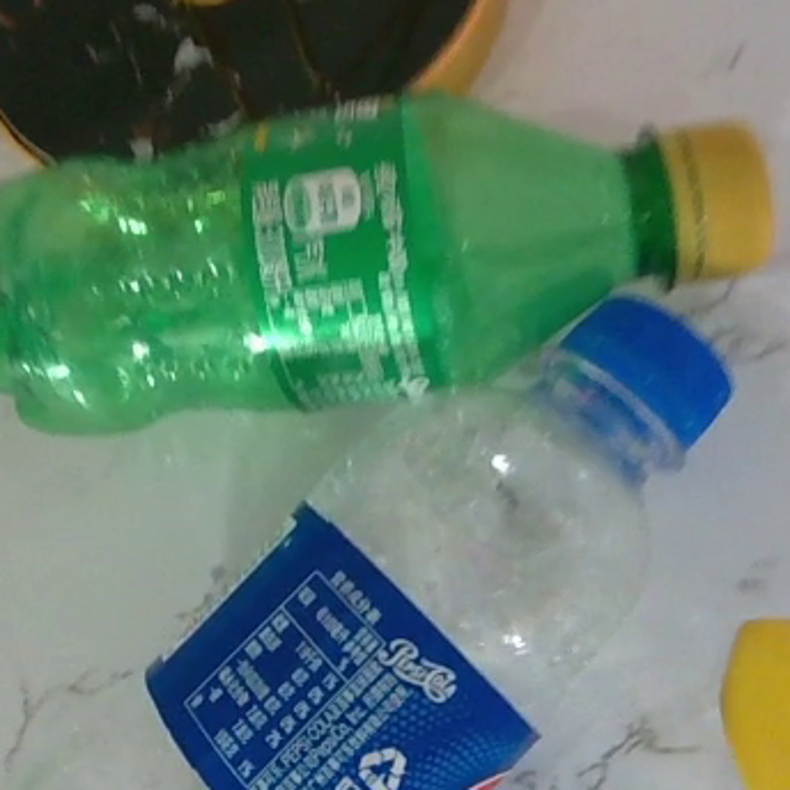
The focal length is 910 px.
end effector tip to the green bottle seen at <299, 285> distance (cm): 8
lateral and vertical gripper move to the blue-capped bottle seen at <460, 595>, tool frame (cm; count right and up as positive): [3, -3]
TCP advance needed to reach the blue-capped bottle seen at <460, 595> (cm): 4
